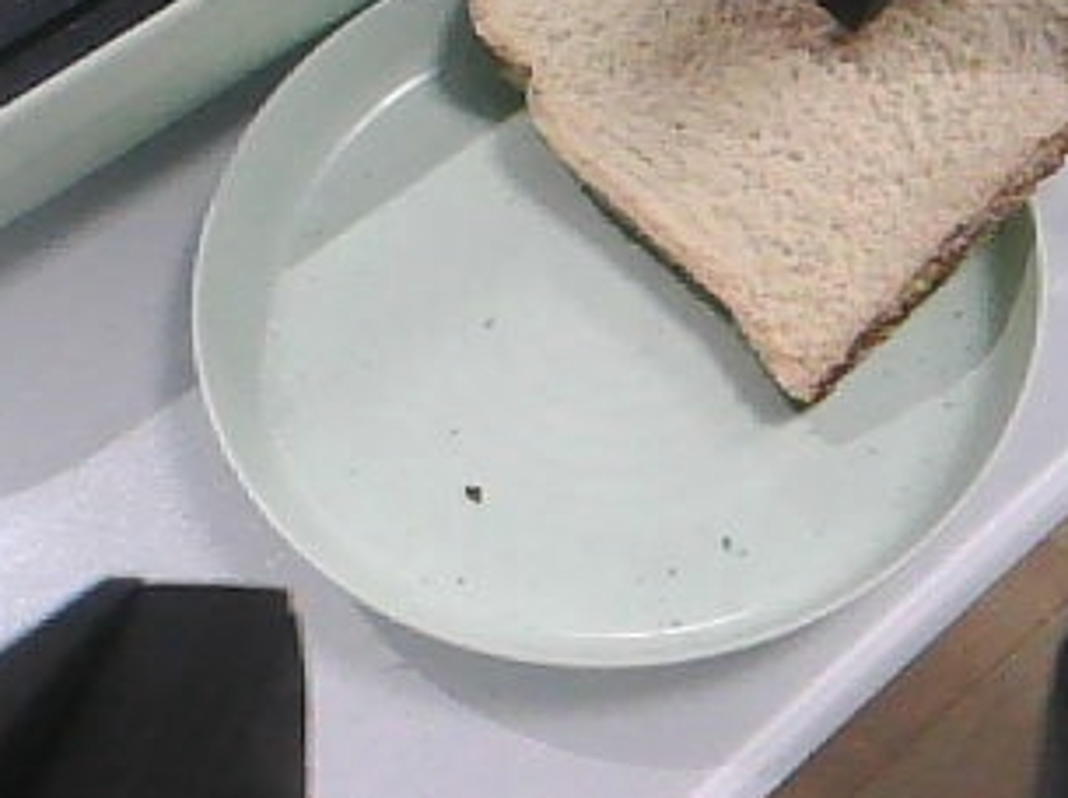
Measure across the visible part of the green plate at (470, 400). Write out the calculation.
True size ≈ 17.6 cm
Edges: (215, 196), (944, 520)
Size in pixels = √((944 − 215)² + (520 − 196)²) = 798 px
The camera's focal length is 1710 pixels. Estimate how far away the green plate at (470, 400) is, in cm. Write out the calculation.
Depth = focal length × true size ÷ size in pixels = 1710 × 17.6 ÷ 798 = 37.7 cm
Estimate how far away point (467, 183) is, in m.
0.41
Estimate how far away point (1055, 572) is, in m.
1.17
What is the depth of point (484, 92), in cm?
41.9
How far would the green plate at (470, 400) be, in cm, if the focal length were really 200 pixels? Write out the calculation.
Depth = focal length × true size ÷ size in pixels = 200 × 17.6 ÷ 798 = 4.4 cm
